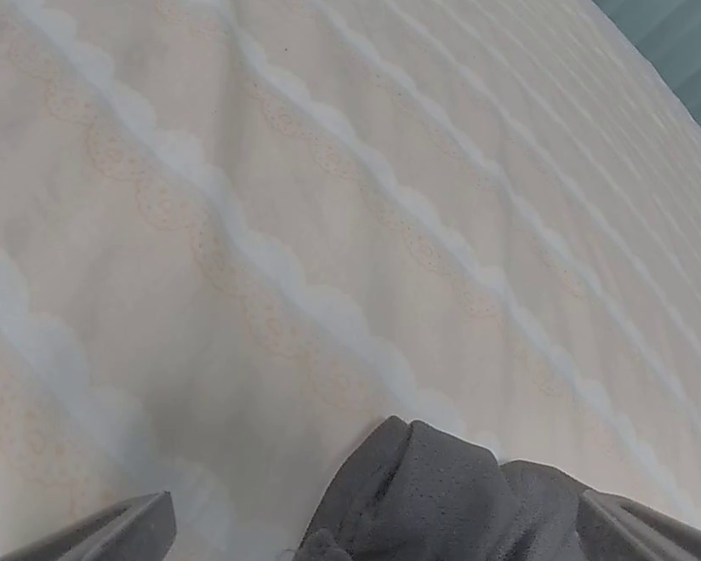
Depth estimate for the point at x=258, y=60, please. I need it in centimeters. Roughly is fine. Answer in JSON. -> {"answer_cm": 20}
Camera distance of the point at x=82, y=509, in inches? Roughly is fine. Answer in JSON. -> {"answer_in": 4}
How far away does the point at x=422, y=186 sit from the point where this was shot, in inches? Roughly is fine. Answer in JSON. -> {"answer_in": 8}
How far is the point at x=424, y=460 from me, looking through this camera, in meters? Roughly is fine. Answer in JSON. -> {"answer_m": 0.13}
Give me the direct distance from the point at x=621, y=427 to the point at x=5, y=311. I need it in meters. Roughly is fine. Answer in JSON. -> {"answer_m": 0.28}
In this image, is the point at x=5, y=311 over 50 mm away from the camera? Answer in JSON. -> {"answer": true}
